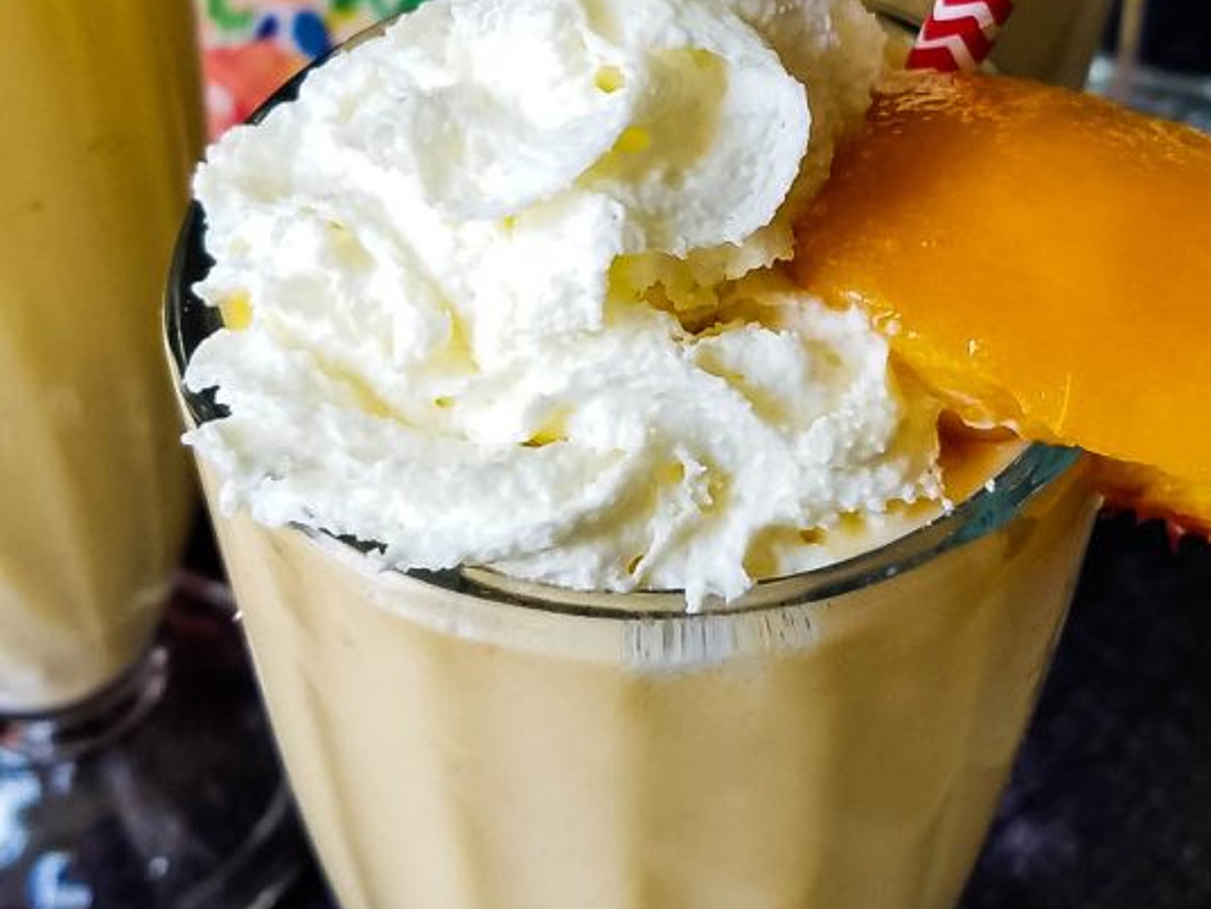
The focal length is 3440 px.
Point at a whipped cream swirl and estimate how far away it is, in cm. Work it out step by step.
Position in the image: (562, 276)
Endpoints: (208, 463), (880, 68)
Size in pixels = √((880 − 208)² + (463 − 68)²) = 779 px
Real size ≈ 7.9 cm
Depth = focal length × real size ÷ size in pixels = 3440 × 7.9 ÷ 779 = 34.9 cm
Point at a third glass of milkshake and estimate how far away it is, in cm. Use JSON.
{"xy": [619, 684], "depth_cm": 34.1}
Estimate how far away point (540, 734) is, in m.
0.350
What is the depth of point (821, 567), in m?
0.338
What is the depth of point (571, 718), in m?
0.346
